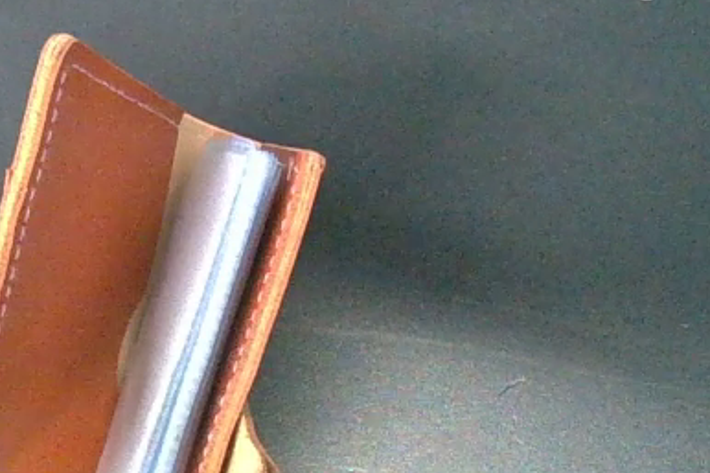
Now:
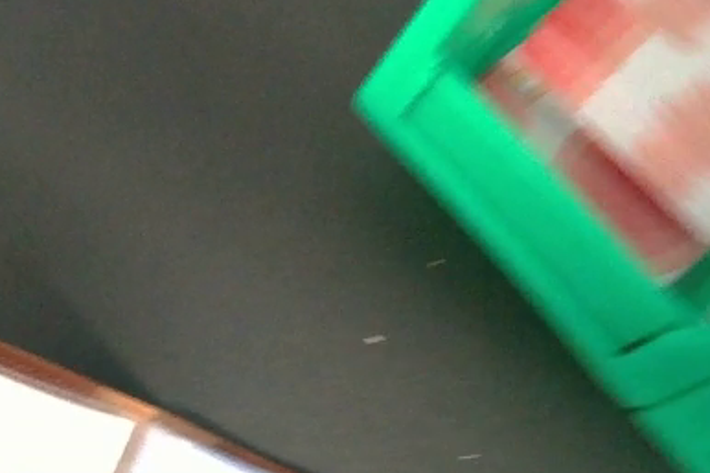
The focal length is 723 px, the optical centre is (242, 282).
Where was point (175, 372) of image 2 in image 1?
[344, 110]
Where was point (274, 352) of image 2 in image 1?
[485, 51]
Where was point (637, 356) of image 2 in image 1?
out of view
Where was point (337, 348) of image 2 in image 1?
[583, 24]
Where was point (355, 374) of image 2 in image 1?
[618, 57]
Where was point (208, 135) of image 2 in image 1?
out of view
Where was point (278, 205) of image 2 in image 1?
out of view
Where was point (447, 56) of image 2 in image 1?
out of view
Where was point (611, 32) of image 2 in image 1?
out of view
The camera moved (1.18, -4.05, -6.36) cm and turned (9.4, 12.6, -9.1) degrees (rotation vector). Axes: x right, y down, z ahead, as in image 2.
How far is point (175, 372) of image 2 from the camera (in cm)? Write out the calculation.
In image 1: (344, 110)
Lens distortion: small
Corrected for the turn = (344, 110) rotated by (-9.4, -12.6, 9.1) degrees = (200, 238)
Shift in y = 238 - 372 = -134 px
Pixels from centre = 238 - 282 = -44 px
Depth = (focal length * move down - pixels from centre * move ahead) / shift = (723 * (-4.05) - (-44) * (-6.36)) / (-134) = (-2928.15 - 279.84) / (-134) = -3207.99 / (-134) = 23.9 cm
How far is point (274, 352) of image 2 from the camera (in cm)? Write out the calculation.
In image 1: (485, 51)
Lens distortion: small
Corrected for the turn = (485, 51) rotated by (-9.4, -12.6, 9.1) degrees = (334, 210)
Shift in y = 210 - 352 = -142 px
Pixels from centre = 210 - 282 = -72 px
Depth = (focal length * move down - pixels from centre * move ahead) / shift = (723 * (-4.05) - (-72) * (-6.36)) / (-142) = (-2928.15 - 457.92) / (-142) = -3386.07 / (-142) = 23.8 cm
